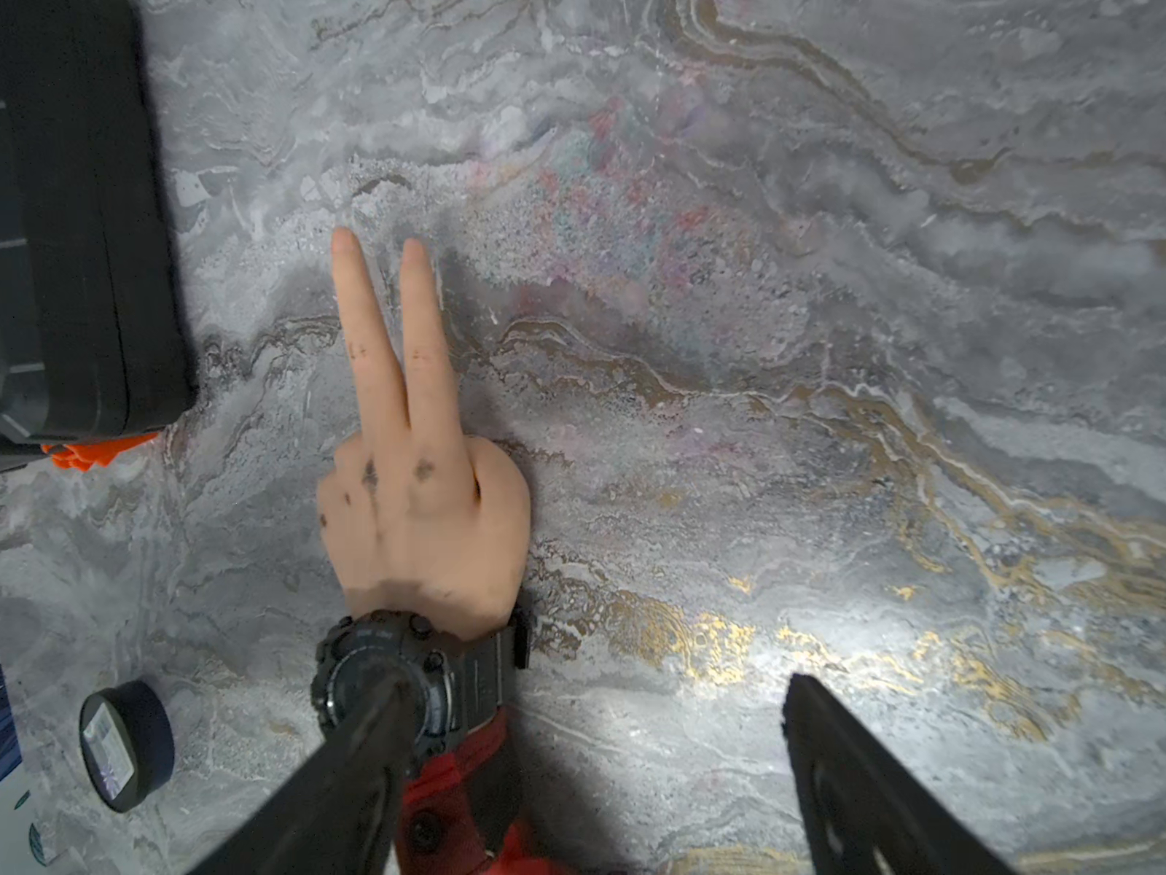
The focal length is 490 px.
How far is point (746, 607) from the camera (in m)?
0.187
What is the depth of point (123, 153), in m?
0.289
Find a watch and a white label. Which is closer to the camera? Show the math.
Watch: pixel (388, 642), depth ≈ 18.4 cm
White label: pixel (102, 733), depth ≈ 34.4 cm
Compare the depths: 18.4 < 34.4
Closer to the camera: watch
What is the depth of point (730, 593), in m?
0.189
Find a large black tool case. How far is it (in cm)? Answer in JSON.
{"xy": [53, 338], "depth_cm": 25.5}
